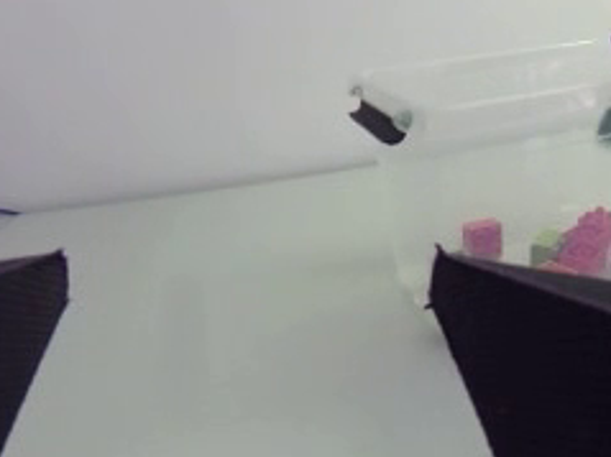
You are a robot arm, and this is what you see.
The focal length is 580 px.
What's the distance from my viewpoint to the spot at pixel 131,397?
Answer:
389 mm.
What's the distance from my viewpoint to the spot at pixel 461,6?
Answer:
760 mm.
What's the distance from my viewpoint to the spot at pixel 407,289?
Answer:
462 mm.
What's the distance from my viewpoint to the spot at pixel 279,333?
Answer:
456 mm.
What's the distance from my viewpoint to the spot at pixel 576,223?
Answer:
380 mm.
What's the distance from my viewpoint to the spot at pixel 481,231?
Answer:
370 mm.
